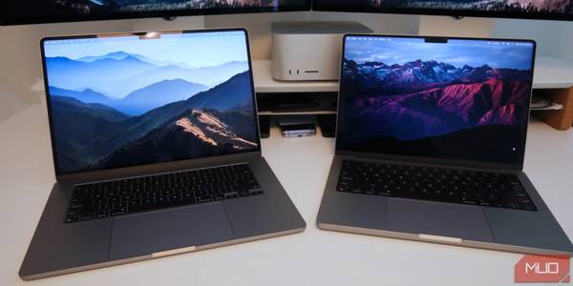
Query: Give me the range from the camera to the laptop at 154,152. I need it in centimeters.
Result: 86.3 cm
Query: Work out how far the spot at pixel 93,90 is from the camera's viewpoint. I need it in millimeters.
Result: 838 mm
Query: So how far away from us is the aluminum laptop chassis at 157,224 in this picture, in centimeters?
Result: 73.7 cm
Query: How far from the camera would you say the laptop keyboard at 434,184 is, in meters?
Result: 0.824 m
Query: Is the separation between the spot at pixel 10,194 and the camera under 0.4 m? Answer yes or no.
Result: No
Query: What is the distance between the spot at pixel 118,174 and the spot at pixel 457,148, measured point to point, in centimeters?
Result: 53.4 cm
